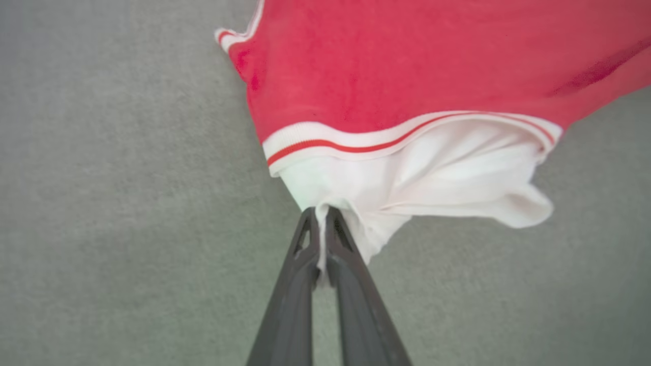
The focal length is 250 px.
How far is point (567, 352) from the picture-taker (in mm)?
157

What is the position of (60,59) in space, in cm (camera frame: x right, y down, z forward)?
(-19.2, -8.2, 17.3)

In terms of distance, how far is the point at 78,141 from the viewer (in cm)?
15.8

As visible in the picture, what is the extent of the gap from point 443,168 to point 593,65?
0.489 ft

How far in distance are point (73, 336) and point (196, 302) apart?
0.075 m

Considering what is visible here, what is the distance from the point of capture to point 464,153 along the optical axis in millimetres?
145

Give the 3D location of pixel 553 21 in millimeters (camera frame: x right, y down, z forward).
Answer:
(171, -112, 176)

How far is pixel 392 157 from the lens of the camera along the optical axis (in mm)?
141

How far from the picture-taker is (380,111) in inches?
6.01

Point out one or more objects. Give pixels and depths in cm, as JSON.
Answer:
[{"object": "white sleeve", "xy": [407, 173], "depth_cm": 13.9}]

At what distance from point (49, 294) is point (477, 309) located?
0.259 metres

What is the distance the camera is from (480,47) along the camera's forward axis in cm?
16.7

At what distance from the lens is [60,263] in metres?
0.142

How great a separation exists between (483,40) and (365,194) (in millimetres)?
140

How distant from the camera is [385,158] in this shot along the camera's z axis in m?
0.141
